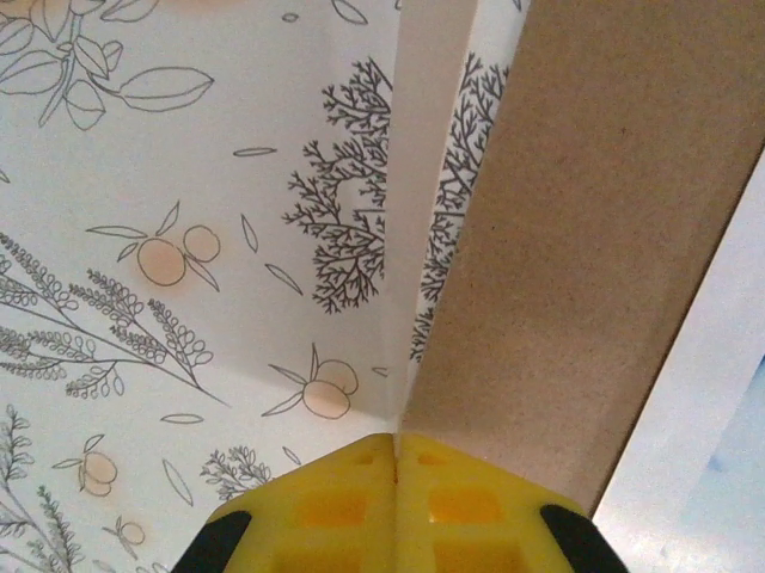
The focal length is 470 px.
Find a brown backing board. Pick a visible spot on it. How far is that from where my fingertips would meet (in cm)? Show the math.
Where the fingertips would meet: at (395, 457), depth ≈ 9.4 cm
Brown backing board: at (625, 143), depth ≈ 8.4 cm
Forward = object depth − fingertip depth = 8.4 − 9.4 = -1.0 cm
Right of the fingertips ≈ 4.2 cm
Down from the fingertips ≈ -6.0 cm
Distance = √(forward² + right² + down²) = √((-1.0)² + 4.2² + (-6.0)²) = 7.4 cm
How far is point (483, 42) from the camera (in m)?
0.084
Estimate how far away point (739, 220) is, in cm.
8.3
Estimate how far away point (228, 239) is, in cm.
10.0
